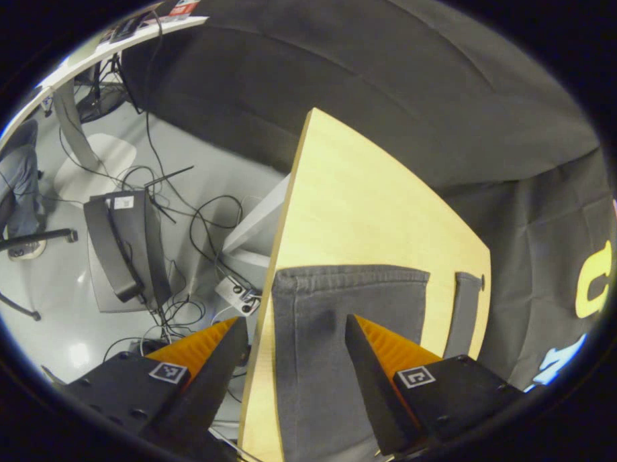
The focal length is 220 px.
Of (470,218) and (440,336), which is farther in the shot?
(470,218)

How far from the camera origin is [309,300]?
162mm

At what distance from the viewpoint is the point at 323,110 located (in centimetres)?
72.2

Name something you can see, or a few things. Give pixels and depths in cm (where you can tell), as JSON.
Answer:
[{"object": "power strip", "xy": [238, 295], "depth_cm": 79.1}, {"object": "grey floor", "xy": [70, 321]}]

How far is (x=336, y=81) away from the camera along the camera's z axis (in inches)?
22.67

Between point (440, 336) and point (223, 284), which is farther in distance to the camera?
point (223, 284)

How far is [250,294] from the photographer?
804 millimetres

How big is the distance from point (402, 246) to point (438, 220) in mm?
161

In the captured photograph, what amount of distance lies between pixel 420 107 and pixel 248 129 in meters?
0.752

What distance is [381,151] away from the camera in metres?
0.308

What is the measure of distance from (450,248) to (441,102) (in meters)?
0.650

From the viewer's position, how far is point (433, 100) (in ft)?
1.800

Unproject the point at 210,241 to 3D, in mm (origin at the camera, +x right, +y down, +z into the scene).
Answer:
(-412, 52, 837)

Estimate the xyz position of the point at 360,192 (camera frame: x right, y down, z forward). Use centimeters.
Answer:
(6.1, -5.1, 24.4)

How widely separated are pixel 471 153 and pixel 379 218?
0.934m

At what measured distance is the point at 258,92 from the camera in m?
0.653

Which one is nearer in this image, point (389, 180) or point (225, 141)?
point (389, 180)

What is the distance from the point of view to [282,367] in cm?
13.3
